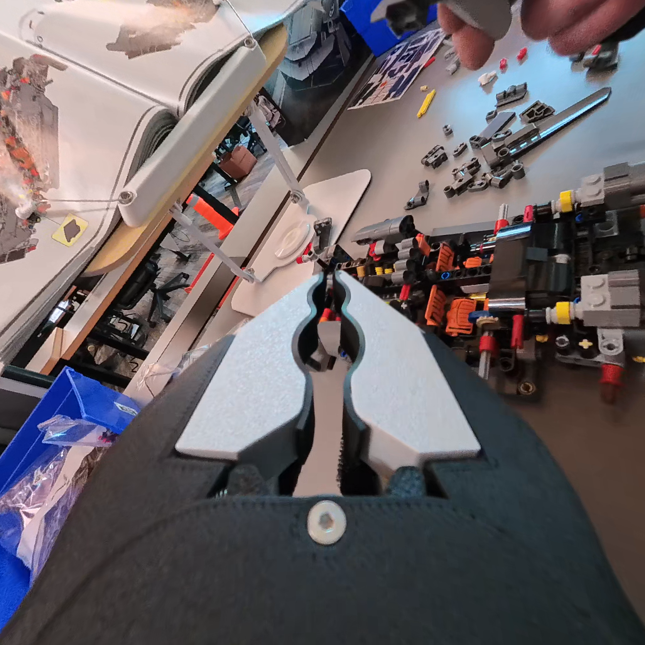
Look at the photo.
1. Which would the camera see as farther away: the grey table at 360,129 or the long brick-built vehicle chassis at 520,269? Answer in a sentence.
Of the pair the grey table at 360,129 and the long brick-built vehicle chassis at 520,269, the one farther out is the grey table.
2. Which would the camera see as farther away: the surface at 2,203 or the surface at 218,343? Answer in a sentence.
Of the pair the surface at 2,203 and the surface at 218,343, the one farther out is the surface at 2,203.
3. Which would the camera see as farther away: the instruction booklet at 79,77 or the surface at 121,601? Answer in a sentence.
Of the pair the instruction booklet at 79,77 and the surface at 121,601, the one farther out is the instruction booklet at 79,77.
4. Which would the camera see as farther away: the surface at 343,188 or the surface at 253,90? Answer in a sentence.
Of the pair the surface at 343,188 and the surface at 253,90, the one farther out is the surface at 343,188.
5. Which would the camera see as farther away: the surface at 614,151 or the surface at 328,115? Answer in a sentence.
Of the pair the surface at 614,151 and the surface at 328,115, the one farther out is the surface at 328,115.
6. Determine the distance from the surface at 343,188 to the long brick-built vehicle chassis at 520,269. A rough figure will do. Answer in a sentence.
The long brick-built vehicle chassis at 520,269 lies at a distance from the surface at 343,188 of about 30 cm.
7. If you stretched a string from the grey table at 360,129 straight to the instruction booklet at 79,77, how long would it be? A rough figure will do. Answer in a sentence.
The distance from the grey table at 360,129 to the instruction booklet at 79,77 is 35 cm.
